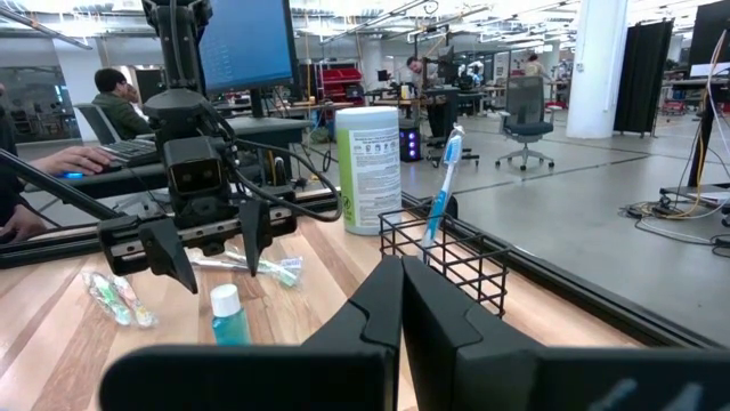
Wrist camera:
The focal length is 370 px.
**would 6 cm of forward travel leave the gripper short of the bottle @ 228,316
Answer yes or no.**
yes

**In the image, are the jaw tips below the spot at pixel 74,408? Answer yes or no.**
no

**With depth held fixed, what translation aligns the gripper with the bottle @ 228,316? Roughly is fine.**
left 12 cm, down 13 cm

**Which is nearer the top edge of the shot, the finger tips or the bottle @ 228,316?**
the finger tips

